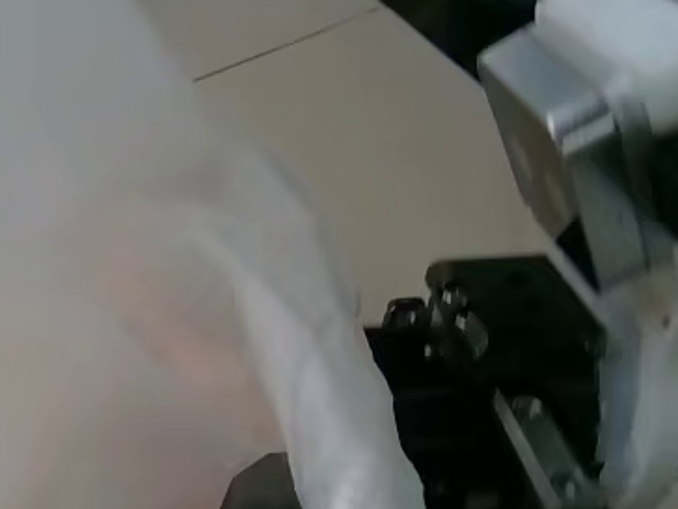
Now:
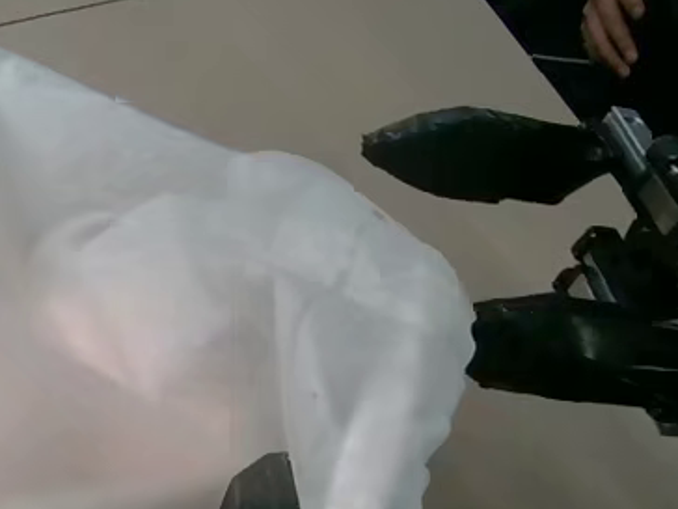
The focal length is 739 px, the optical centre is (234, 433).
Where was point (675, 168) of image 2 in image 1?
moved
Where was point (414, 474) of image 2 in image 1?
moved
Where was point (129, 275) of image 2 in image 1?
out of view
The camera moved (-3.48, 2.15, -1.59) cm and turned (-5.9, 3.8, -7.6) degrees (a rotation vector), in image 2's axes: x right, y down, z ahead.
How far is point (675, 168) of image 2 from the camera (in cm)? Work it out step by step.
Same point in image 1: it moved, so can't triangulate
Depth by eye ≈ 17.2 cm
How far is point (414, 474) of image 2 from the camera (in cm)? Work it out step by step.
Same point in image 1: it moved, so can't triangulate
Depth by eye ≈ 7.1 cm
